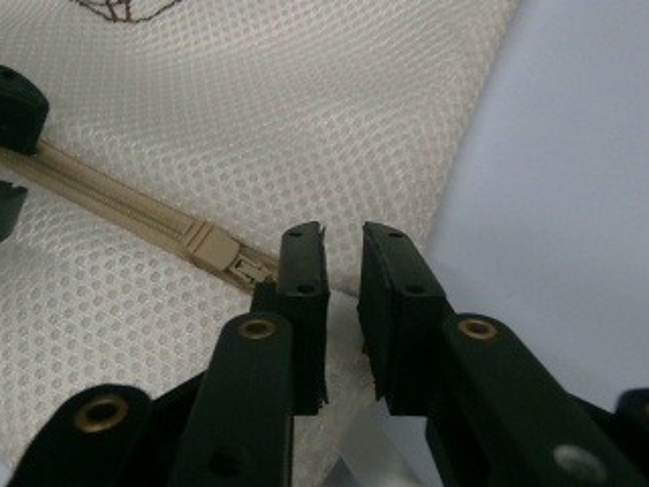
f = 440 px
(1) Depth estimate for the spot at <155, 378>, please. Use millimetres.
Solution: 101 millimetres
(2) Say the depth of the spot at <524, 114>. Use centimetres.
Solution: 16.1 centimetres
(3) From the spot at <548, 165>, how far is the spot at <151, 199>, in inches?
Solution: 5.1 inches
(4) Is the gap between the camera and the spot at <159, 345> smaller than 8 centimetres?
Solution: no
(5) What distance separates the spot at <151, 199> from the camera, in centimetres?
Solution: 12.7 centimetres
